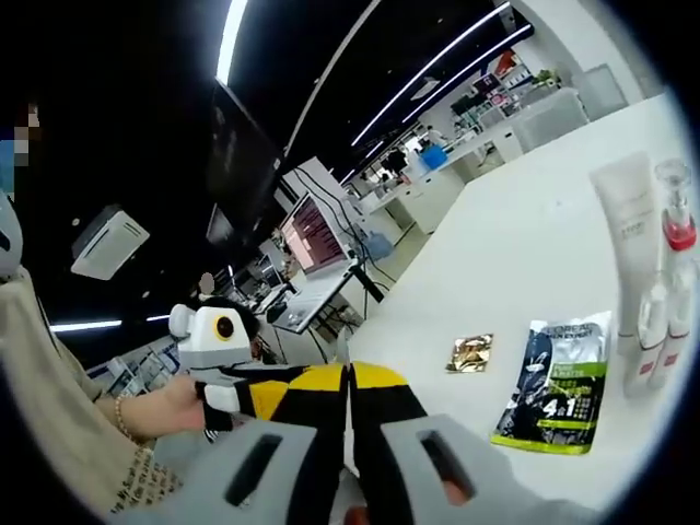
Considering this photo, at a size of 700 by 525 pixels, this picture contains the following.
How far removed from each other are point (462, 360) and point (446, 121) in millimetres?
5894

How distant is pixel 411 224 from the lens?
3.78 metres

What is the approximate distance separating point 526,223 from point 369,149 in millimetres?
5190

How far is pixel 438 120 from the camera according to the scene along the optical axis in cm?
455.2

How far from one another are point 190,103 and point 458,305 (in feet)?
8.16

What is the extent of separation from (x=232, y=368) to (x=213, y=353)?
26 millimetres

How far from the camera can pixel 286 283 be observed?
147.1 cm

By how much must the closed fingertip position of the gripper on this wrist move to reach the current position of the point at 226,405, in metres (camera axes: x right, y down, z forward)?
(-0.103, 0.053, 0.004)

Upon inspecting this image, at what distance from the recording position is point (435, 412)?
0.23 m

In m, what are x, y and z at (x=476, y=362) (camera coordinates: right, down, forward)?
(0.172, 0.135, 0.252)

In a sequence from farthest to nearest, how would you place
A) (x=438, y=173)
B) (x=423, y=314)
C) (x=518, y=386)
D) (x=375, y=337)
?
(x=438, y=173) → (x=375, y=337) → (x=423, y=314) → (x=518, y=386)

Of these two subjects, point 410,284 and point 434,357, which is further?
point 410,284

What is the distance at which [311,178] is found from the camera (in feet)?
14.25

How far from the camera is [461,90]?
12.162ft

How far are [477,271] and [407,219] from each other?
11.517 ft

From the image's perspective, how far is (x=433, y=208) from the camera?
271.1cm

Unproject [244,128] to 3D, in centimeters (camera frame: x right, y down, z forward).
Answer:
(-24.8, -32.0, 44.4)

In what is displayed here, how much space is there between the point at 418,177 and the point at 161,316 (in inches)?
238.95

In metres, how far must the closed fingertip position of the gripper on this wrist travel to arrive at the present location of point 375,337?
0.40

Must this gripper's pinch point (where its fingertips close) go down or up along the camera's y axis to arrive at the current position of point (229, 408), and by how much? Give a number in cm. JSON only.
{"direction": "down", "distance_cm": 5.6}

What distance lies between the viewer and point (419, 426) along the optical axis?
53 mm

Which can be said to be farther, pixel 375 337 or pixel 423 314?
pixel 375 337

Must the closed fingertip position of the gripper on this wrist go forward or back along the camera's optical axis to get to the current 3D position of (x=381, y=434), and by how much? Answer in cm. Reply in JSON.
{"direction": "back", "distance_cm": 7.5}

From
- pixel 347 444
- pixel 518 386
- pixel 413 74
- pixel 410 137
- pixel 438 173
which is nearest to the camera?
pixel 518 386

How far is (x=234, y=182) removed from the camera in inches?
25.48

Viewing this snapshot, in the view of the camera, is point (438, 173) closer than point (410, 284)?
No

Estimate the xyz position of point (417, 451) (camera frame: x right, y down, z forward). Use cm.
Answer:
(1.8, 4.9, 4.3)
